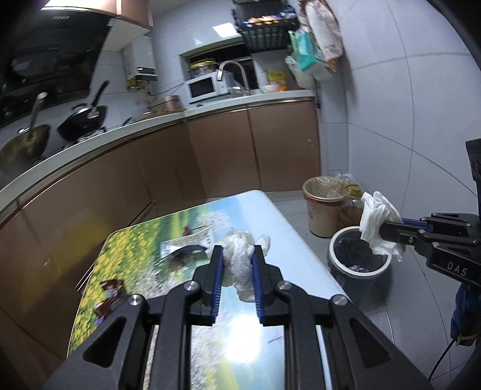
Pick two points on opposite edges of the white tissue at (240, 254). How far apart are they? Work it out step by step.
Actual size ≈ 3.8 cm
Endpoints: (231, 285), (247, 231)
Apparent size = √((247 − 231)² + (285 − 231)²) = 56 px
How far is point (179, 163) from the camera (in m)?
1.114
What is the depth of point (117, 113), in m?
1.142
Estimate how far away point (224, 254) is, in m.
0.112
